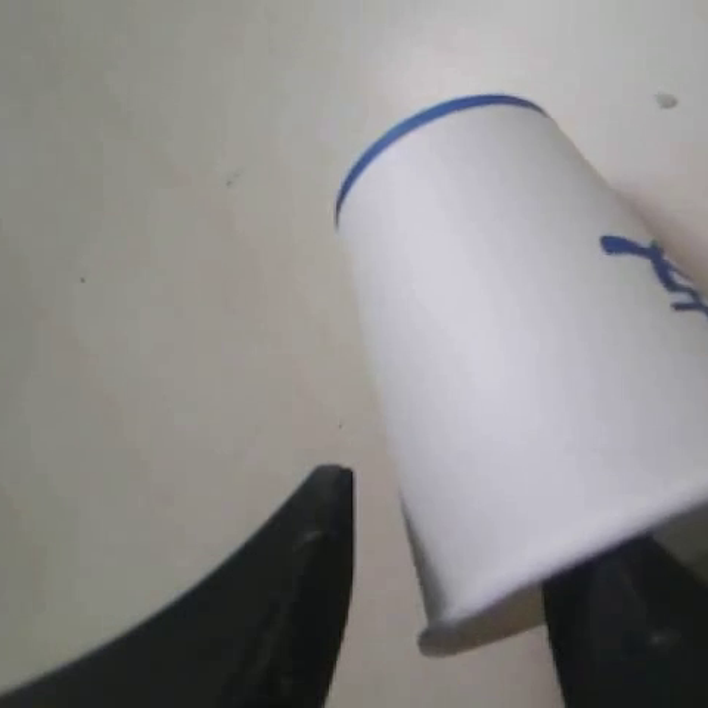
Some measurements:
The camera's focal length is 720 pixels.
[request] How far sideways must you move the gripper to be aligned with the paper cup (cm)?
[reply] right 1.4cm
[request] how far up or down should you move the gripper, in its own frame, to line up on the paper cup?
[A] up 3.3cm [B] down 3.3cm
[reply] A
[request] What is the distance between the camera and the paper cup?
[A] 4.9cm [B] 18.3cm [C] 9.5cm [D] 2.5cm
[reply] C
